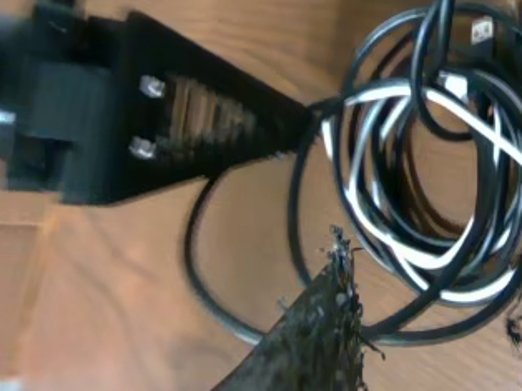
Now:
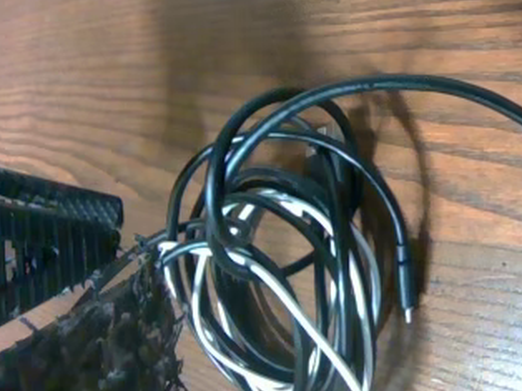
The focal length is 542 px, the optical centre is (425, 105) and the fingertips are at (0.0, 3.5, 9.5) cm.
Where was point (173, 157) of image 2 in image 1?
[336, 56]
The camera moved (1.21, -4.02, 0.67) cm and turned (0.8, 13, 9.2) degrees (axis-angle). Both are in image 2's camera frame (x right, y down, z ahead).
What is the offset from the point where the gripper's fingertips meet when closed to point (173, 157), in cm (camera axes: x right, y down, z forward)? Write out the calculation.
Match in image 1: (336, 56)
Lens distortion: small
Without the rotation = (336, 56) rotated by (-0.8, -13, -9.2) degrees = (196, 87)
Disparity in y = 87 - 157 = -70 px
Pixels from centre = 87 - 105 = -18 px
Depth = (focal length · move down - pixels from centre · move ahead) / disparity = (542 · (-4.02) - (-18) · 0.67) / (-70) = (-2178.84 - (-12.06)) / (-70) = -2166.78 / (-70) = 31.0 cm
Right of the camera = (x - centre x) · depth / focal length = (173 - 425) · 31.0 / 542 = -14.4 cm
Down from the camera = (y - centre y) · depth / focal length = (157 - 105) · 31.0 / 542 = 3.0 cm
From the fingertips = (right, down, depth) - fingertips = (-14.4, 3.0, 31.0) - (0.0, 3.5, 9.5) = (-14.4, -0.5, 21.5) cm
Would closing now pinch that exact spot? no
